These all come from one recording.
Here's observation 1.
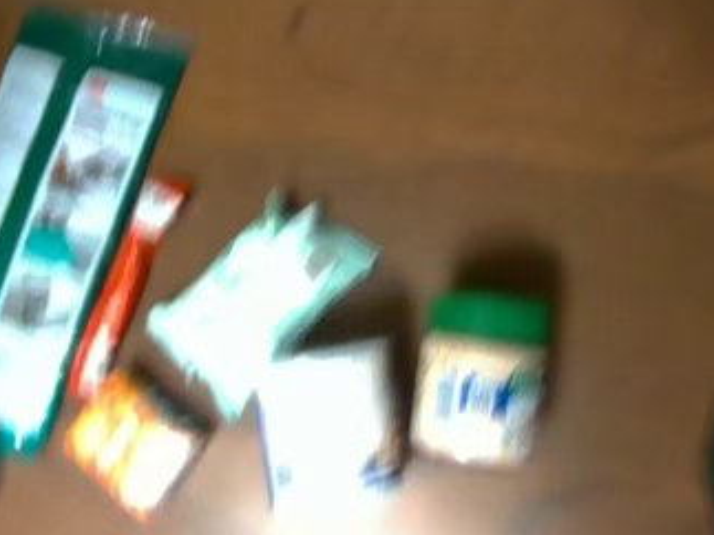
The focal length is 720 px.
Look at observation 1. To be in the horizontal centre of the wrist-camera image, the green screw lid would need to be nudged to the left.
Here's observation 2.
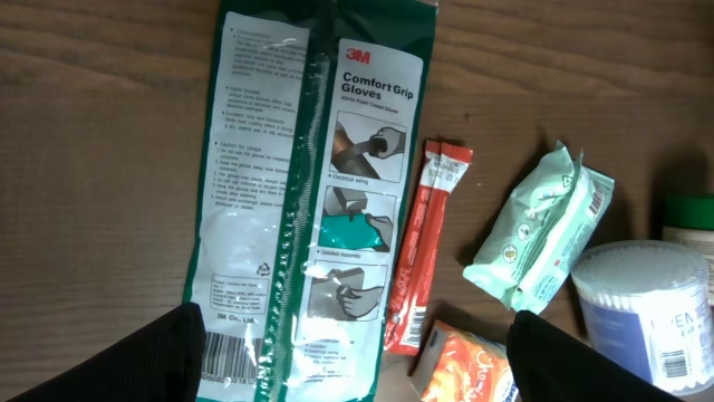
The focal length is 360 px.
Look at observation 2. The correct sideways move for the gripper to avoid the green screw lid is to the left.
